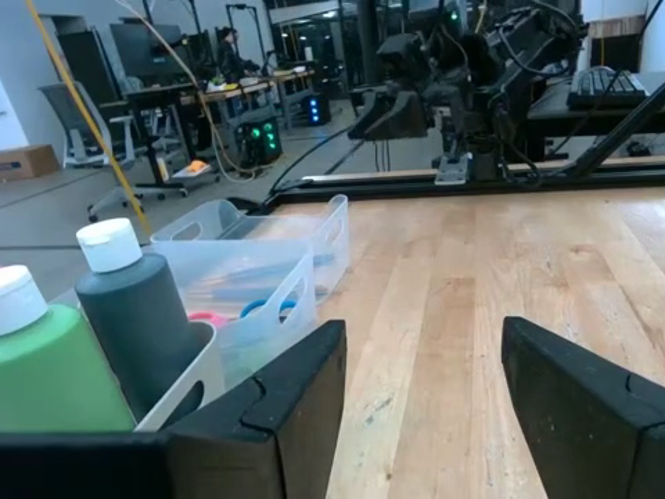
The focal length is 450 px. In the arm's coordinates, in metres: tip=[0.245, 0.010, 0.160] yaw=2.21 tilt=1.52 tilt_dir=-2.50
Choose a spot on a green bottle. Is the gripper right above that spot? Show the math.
Green bottle: pixel (32, 366)
Where the gripper would land: below the picture
Gap right in the picture ≈ -0.165 m
Gap up in the picture ≈ 0.064 m
Picture right, in the arm's axes = (cos(yaw), sin(yaw)) = (cos(2.21), sin(2.21)) = (-0.597, 0.803)
Picture up, in the arm's axes = (-sin(yaw), cos(yaw)) = (-0.803, -0.597)
Move = gap right * picture right + gap up * picture up = -0.165 * (-0.597, 0.803) + 0.064 * (-0.803, -0.597) = (0.047, -0.171) m
Target = tip + move = (0.245, 0.010) + (0.047, -0.171) = (0.292, -0.161) m
Distance to move = sqrt(0.047^2 + (-0.171)^2) = 0.177 m
Lined up (within 0.02 m)? 0.177 >= 0.02, so no
